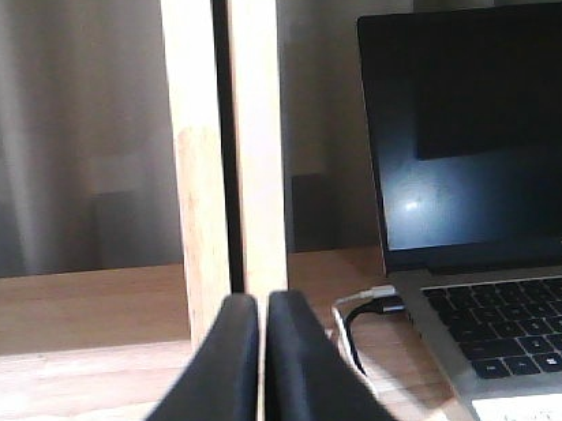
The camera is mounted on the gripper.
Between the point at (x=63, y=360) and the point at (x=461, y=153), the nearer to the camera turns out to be the point at (x=63, y=360).
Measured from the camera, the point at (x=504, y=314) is 46.9cm away.
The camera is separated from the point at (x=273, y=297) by 11.7cm.
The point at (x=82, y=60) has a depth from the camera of 60.8cm.
